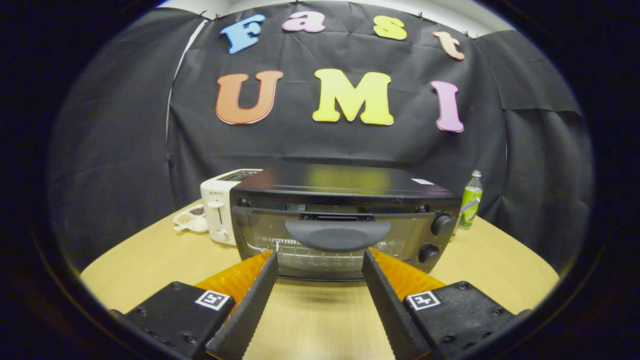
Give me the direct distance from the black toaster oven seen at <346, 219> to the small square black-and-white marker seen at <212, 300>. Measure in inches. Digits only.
6.4
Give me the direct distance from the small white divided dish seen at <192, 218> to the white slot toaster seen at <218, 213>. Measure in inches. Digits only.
7.2
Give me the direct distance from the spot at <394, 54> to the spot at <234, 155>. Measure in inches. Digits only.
38.7
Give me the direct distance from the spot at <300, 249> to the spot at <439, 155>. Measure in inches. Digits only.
31.3
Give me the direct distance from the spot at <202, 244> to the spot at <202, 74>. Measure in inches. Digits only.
36.5
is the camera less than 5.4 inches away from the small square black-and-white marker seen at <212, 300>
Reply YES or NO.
YES
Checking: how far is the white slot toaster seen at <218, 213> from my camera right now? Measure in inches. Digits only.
12.6
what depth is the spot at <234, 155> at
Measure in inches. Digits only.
28.2
